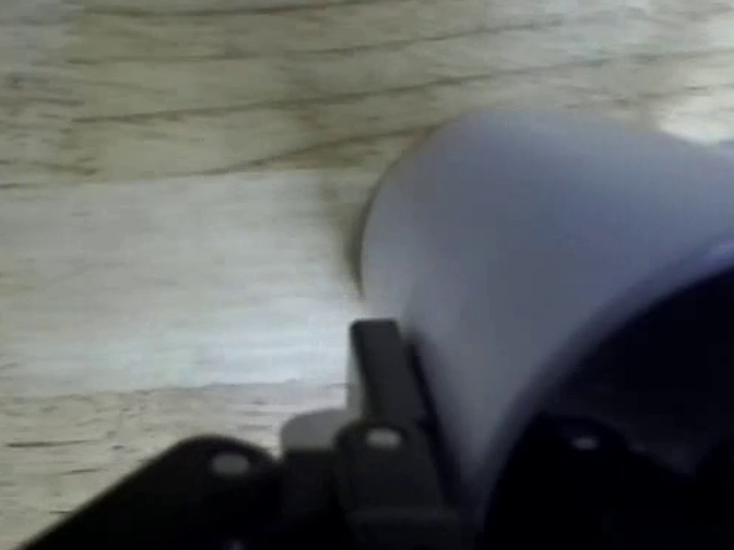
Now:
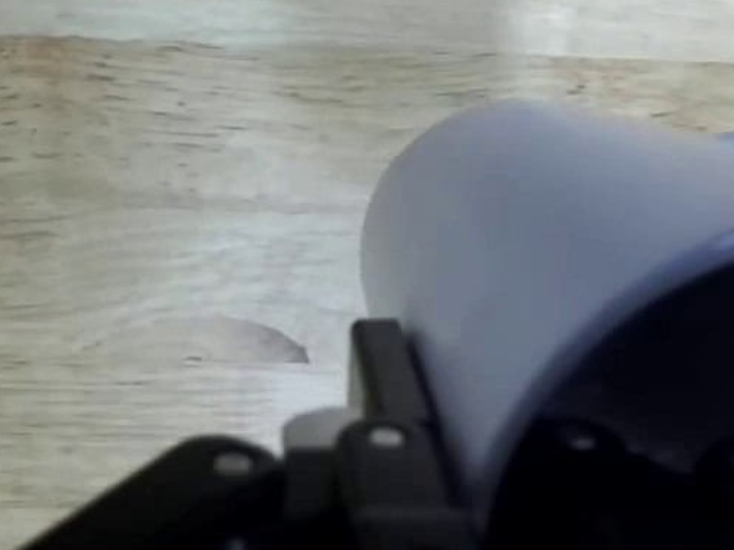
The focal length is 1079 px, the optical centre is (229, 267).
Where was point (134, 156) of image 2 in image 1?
hidden
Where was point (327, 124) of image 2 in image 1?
hidden
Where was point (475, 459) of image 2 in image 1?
on the gripper
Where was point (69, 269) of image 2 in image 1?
out of view
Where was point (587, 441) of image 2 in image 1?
on the gripper
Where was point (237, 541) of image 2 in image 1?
on the gripper
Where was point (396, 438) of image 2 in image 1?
on the gripper
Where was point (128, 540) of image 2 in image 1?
on the gripper
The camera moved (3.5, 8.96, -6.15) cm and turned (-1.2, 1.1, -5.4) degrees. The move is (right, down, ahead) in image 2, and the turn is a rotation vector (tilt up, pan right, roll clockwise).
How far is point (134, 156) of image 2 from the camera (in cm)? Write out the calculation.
Match in image 1: hidden, so can't triangulate
Depth by eye ≈ 32.8 cm
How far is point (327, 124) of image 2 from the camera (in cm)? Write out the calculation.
Match in image 1: hidden, so can't triangulate
Depth by eye ≈ 32.6 cm
